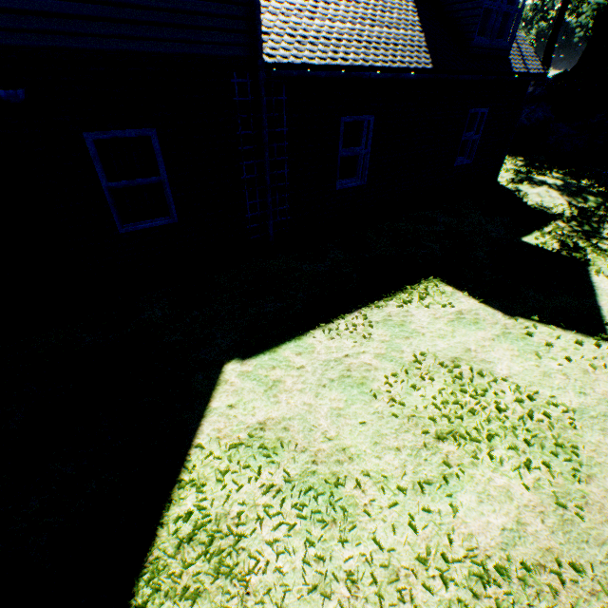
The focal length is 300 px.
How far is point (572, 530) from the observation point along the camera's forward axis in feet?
9.27

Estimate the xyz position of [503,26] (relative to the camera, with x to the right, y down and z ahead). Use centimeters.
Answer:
(594, -830, 908)

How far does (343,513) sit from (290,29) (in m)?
7.73

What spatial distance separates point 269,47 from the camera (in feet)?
17.6

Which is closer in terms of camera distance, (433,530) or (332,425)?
(433,530)

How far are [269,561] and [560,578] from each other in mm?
2433

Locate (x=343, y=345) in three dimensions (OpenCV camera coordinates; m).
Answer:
(0.62, 0.64, 4.74)

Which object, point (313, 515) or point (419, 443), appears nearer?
point (313, 515)

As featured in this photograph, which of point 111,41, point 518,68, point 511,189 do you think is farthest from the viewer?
point 511,189

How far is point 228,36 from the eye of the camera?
4953 mm

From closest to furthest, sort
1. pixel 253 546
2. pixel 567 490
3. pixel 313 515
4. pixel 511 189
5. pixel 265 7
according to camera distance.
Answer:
pixel 253 546 → pixel 313 515 → pixel 567 490 → pixel 265 7 → pixel 511 189

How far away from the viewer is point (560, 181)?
36.4ft

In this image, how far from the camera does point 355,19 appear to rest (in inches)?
264

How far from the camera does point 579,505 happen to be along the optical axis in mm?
2963

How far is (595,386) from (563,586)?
279cm

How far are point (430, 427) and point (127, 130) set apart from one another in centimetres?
615

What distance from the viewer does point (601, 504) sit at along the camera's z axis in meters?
3.01

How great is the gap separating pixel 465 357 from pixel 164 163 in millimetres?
5918

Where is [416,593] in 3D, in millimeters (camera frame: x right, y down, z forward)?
(913, 2345, 2465)

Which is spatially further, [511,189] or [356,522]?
[511,189]

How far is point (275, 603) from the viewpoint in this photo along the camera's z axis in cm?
239

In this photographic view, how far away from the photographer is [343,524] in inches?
112

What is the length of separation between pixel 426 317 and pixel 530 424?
2131mm
